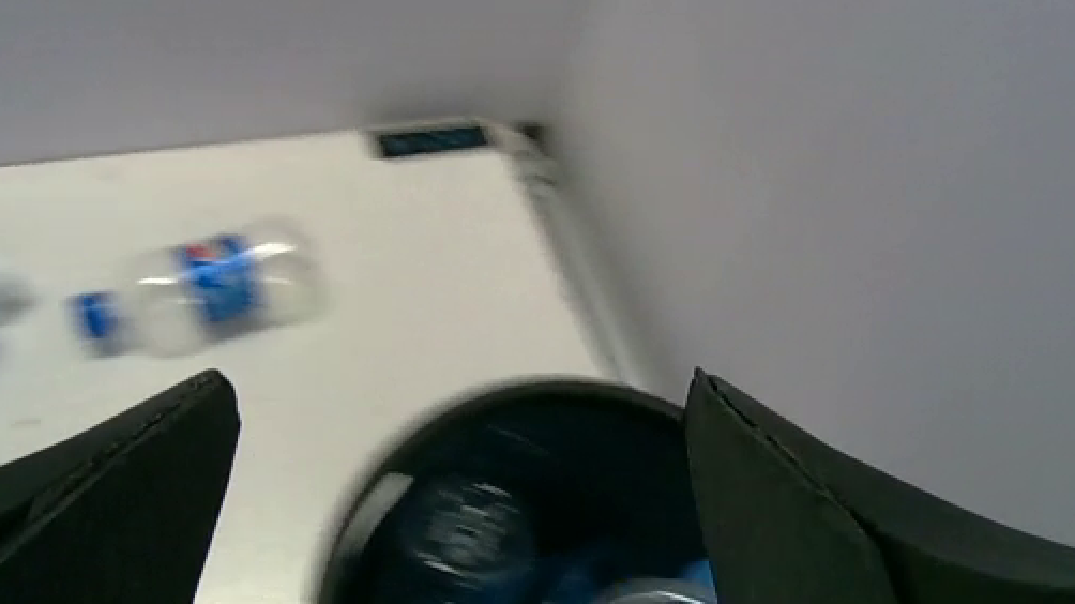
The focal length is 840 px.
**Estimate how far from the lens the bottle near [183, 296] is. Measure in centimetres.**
~54.7 cm

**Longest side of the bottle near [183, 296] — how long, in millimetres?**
~154 mm

